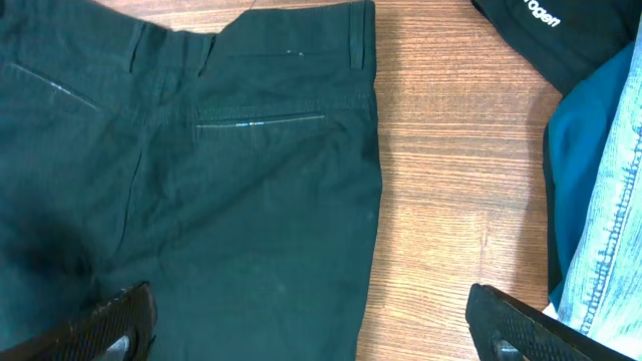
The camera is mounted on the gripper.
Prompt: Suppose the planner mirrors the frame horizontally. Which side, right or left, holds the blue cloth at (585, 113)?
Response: Left.

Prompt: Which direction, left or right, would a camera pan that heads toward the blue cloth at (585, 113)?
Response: Right.

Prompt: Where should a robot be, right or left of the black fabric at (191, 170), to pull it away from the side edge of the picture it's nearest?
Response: Right.

